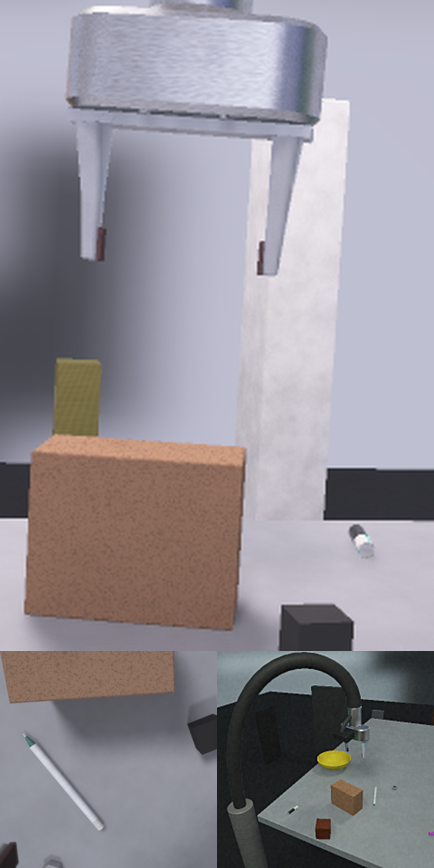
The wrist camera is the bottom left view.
Find the distance between the pen near [64, 783] and the camera. Answer in mm.
269
I'm wondering how far the block near [208, 733] is from the spot at [199, 670]. Answer in mm.
59
Would the spot at [148, 775] be farther from the viewpoint than the box near [86, 674]? (Y/N)
Y.
Distance, the pen near [64, 783] to the spot at [33, 726], in mm?
61
What depth does the camera see the spot at [199, 670] at, in mm?
236
Give me the range from the camera to the block near [208, 733]. Answer in mm.
225
I need to know: is the spot at [33, 726] over 200 millimeters from the camera? (Y/N)
Y.
What is the depth value of the spot at [203, 720], in mm?
235
